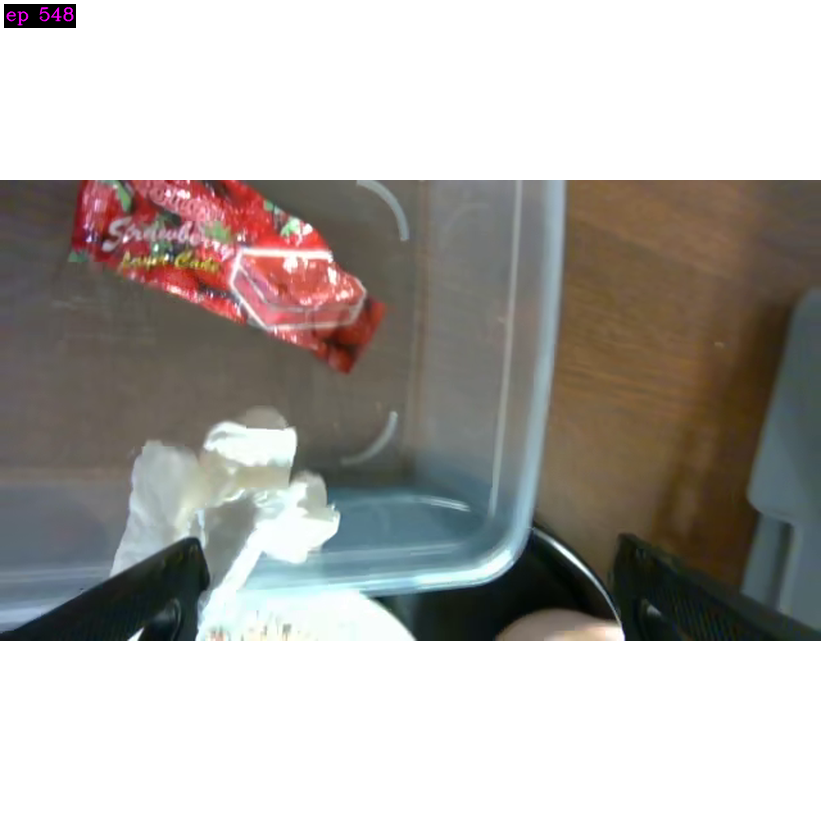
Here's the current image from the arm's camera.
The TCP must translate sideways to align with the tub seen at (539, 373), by 4cm to the right.
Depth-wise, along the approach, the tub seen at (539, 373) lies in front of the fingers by 5cm.
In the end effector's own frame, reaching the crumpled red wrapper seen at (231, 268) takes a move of 8cm to the left, 5cm up and 11cm forward.
